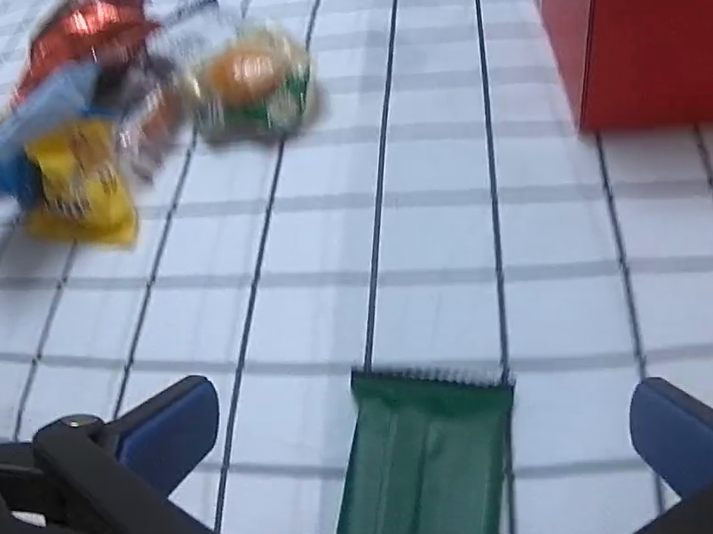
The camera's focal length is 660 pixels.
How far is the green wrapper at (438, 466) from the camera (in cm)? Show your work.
True span ~ 5.1 cm
Edge pixels: (348, 464), (511, 469)
Span in pixels = sqrt((511 - 348)**2 + (469 - 464)**2) = 163 px
Depth = focal length * true span / span in pixels = 660 * 5.1 / 163 = 20.7 cm
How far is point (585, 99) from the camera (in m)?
0.271
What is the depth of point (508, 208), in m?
0.265
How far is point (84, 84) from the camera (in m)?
0.254
